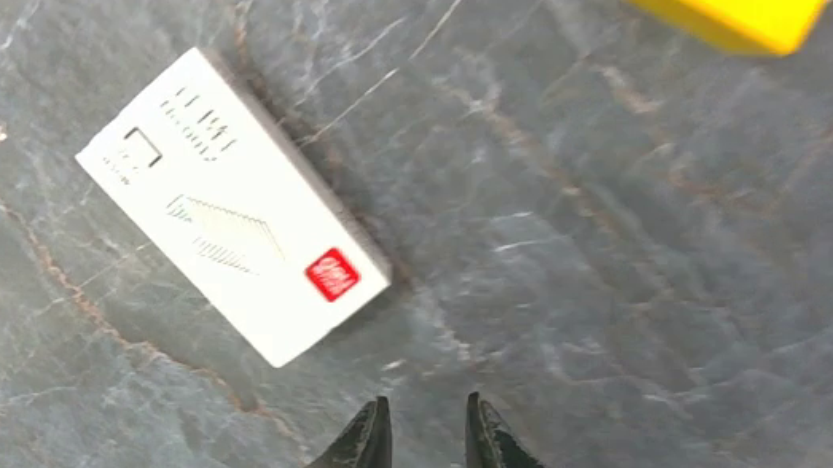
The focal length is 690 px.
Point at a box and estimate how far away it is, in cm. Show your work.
Pixel: (191, 159)
Edges: (136, 98), (341, 320)
Size in pixels = sqrt((341 - 136)^2 + (320 - 98)^2) = 302 px
Physical size ≈ 5.3 cm
Distance from the camera = focal length * physical size / size in pixels = 690 * 5.3 / 302 = 12.1 cm
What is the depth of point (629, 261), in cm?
15.2
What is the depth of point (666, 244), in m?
0.151
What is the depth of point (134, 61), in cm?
13.1
